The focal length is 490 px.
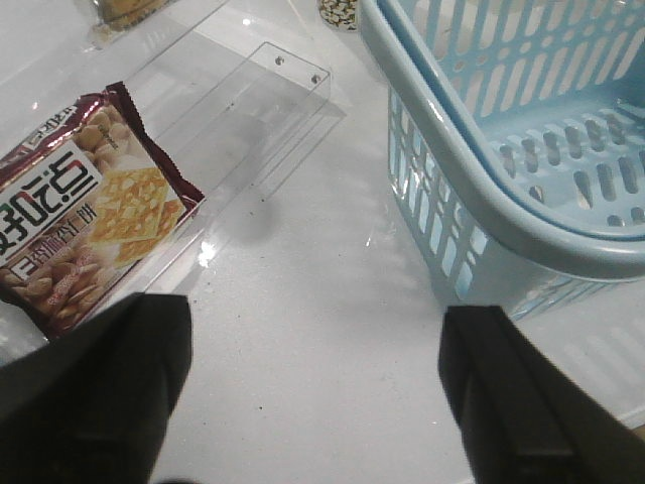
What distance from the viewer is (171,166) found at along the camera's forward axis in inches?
14.77

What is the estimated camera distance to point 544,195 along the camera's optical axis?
16.32 inches

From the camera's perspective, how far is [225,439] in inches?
12.95

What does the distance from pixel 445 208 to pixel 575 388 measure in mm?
226

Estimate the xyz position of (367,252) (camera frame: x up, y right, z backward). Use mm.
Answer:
(-27, 36, -400)

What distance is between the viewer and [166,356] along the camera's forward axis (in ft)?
0.31

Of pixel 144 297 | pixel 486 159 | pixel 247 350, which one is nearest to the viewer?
pixel 144 297

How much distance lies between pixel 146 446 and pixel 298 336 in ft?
0.94

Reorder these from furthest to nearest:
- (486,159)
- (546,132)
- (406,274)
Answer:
(546,132)
(406,274)
(486,159)

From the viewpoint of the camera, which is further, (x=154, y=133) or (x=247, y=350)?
(x=154, y=133)

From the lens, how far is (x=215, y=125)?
0.47 metres

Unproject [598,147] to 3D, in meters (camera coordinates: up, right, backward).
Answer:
(0.064, 0.243, -0.440)

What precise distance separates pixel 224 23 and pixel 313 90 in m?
0.15

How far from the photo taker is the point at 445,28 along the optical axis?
0.35 meters

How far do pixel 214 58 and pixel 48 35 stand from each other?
0.19m

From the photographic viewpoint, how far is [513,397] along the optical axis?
0.259 feet

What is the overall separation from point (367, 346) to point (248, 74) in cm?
30.5

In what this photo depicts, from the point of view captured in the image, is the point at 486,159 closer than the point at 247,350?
Yes

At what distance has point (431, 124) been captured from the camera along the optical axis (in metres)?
0.23

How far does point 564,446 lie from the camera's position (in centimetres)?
6.9

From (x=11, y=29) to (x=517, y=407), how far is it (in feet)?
2.15

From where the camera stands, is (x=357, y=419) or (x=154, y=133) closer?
(x=357, y=419)

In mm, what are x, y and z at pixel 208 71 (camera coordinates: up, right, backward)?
(154, -119, -514)
